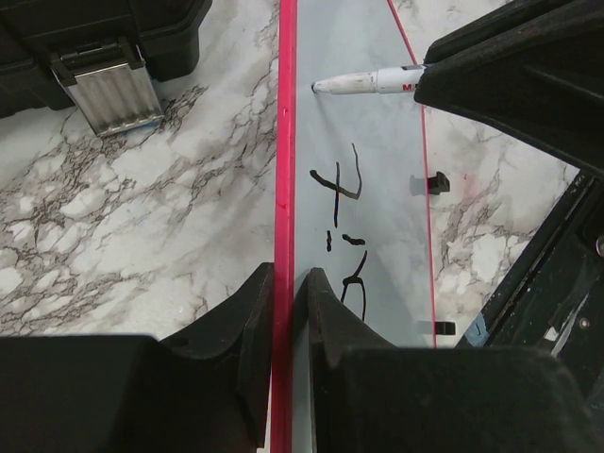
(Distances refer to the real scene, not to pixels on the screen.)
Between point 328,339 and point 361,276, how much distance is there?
0.122m

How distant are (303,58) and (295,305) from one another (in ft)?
0.336

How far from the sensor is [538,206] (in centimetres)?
43.6

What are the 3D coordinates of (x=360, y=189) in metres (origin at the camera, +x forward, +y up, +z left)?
(0.207, 0.023, -0.031)

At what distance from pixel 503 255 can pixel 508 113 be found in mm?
329

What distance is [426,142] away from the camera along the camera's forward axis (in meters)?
0.394

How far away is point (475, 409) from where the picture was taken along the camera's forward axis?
3.0 cm

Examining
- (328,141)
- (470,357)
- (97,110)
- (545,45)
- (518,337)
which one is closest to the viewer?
(470,357)

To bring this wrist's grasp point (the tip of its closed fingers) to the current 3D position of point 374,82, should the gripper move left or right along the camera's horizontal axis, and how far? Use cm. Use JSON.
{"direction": "right", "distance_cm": 3.5}

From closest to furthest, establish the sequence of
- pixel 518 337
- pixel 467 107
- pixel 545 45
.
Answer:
pixel 545 45, pixel 467 107, pixel 518 337

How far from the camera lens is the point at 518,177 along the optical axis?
43.7 centimetres

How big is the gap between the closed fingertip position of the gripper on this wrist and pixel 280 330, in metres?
0.030

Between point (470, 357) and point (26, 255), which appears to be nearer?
point (470, 357)

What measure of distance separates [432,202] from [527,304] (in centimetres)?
15.8

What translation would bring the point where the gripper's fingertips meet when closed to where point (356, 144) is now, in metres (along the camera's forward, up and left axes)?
(0.057, 0.067, -0.035)

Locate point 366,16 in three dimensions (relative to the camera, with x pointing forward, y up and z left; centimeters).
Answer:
(24.5, 14.4, -4.2)

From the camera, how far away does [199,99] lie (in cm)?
37.6

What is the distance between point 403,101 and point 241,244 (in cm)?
19.7

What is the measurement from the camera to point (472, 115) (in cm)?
13.8

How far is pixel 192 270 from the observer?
0.346 m

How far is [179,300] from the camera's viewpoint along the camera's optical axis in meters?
0.340

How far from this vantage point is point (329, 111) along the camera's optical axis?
0.178m

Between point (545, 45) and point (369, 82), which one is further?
point (369, 82)

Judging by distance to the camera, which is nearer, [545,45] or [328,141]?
[545,45]

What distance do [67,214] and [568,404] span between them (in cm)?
38.7

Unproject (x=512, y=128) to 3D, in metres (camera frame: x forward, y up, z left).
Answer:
(0.133, 0.037, -0.076)

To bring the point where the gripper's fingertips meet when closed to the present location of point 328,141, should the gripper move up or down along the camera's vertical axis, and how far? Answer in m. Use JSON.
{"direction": "up", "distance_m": 0.061}
